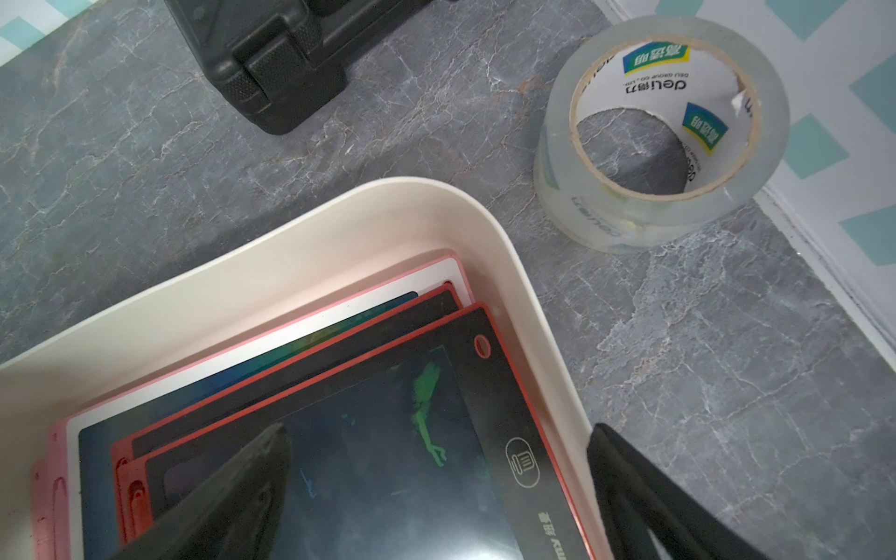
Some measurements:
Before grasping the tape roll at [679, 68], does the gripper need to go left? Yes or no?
no

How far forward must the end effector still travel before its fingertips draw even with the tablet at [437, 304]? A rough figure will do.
roughly 8 cm

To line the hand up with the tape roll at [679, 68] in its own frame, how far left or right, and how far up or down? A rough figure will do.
right: 12 cm and up: 10 cm

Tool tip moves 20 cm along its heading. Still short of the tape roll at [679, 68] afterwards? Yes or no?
no

